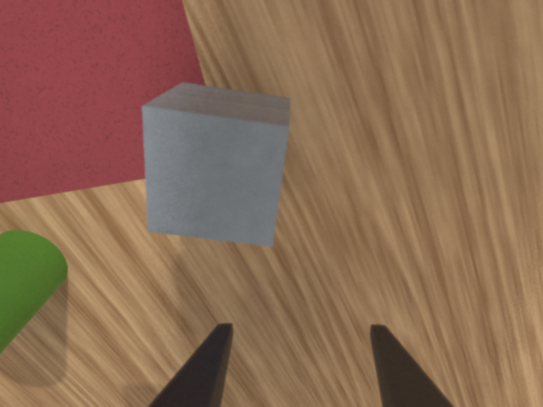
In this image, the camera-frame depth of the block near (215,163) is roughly 9.8 cm.
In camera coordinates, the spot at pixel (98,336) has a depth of 18.1 cm.
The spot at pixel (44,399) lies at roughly 20.5 cm from the camera.
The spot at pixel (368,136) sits 12.9 cm from the camera.
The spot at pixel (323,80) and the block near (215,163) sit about 5.0 cm from each other.
